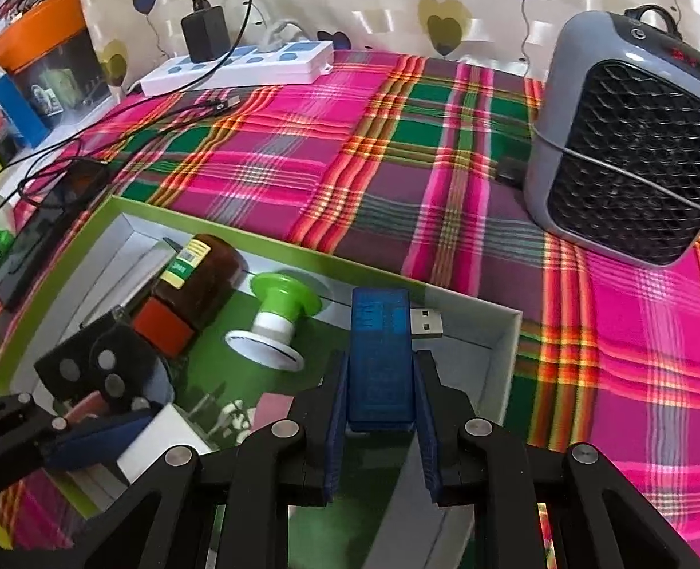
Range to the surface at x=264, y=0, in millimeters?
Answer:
328 mm
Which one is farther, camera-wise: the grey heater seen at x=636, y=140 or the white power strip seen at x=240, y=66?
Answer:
the white power strip
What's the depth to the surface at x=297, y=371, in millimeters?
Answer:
147 mm
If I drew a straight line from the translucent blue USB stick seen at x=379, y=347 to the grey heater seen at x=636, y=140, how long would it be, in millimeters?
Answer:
146 mm
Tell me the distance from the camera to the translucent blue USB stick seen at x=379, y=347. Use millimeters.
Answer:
118 mm
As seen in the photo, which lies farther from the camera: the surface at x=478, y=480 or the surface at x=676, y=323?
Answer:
the surface at x=676, y=323
